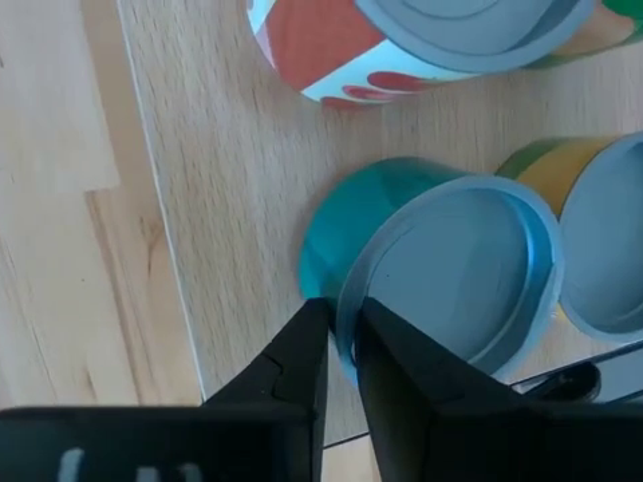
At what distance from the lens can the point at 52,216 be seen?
236mm

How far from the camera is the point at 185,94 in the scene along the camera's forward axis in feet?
0.377

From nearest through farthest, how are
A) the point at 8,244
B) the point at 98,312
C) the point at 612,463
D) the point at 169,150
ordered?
1. the point at 612,463
2. the point at 169,150
3. the point at 8,244
4. the point at 98,312

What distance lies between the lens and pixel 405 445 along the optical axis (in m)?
0.071

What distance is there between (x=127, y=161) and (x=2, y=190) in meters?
0.068

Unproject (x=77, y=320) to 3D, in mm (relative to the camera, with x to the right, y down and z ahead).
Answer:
(-147, 48, 249)

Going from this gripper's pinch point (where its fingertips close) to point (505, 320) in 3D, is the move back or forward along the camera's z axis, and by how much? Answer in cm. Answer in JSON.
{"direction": "forward", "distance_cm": 2.5}

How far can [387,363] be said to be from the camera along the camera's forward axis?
7.9 cm

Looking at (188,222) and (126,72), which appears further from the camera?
(126,72)

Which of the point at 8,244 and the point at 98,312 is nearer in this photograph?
the point at 8,244

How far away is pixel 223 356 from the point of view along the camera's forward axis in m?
0.130

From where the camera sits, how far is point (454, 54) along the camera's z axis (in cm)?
7.5

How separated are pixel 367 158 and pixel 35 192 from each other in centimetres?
19.9

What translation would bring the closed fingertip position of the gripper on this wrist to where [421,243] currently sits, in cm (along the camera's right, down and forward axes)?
(2.3, -1.8, 1.2)

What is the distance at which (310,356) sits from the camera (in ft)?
0.234

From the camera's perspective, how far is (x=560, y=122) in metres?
0.156

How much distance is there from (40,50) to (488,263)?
0.245 metres

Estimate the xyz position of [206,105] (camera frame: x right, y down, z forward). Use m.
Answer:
(-0.032, -0.038, 0.117)

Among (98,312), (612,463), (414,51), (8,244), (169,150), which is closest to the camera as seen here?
(612,463)

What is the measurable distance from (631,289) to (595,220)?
29 mm

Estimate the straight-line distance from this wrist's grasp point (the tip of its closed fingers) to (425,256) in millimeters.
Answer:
31

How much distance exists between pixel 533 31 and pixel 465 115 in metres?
0.064

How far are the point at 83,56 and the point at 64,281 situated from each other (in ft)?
0.420

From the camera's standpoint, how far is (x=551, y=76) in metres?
0.151

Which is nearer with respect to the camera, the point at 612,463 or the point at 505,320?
the point at 612,463

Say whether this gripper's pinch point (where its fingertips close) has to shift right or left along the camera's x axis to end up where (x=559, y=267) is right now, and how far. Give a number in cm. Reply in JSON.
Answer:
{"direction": "right", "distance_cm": 6.3}

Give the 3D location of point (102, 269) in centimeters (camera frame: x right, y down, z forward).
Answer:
(-13.1, 1.7, 24.9)
